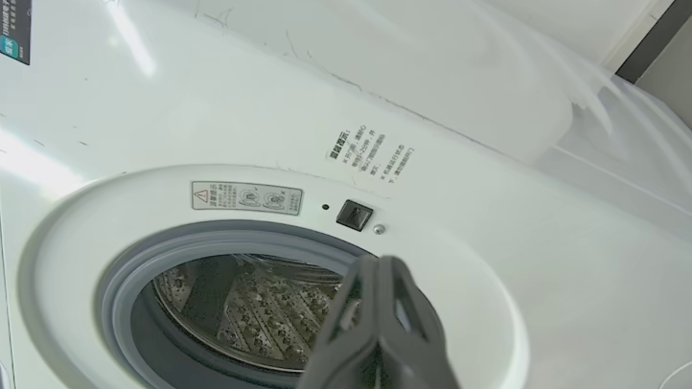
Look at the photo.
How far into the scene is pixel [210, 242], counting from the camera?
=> Close to 38.4 cm.
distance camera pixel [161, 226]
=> Its depth is about 37.9 cm.
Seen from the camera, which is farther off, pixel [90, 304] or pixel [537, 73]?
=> Farther: pixel [537, 73]
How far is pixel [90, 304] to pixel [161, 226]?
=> I get 14.0 cm.
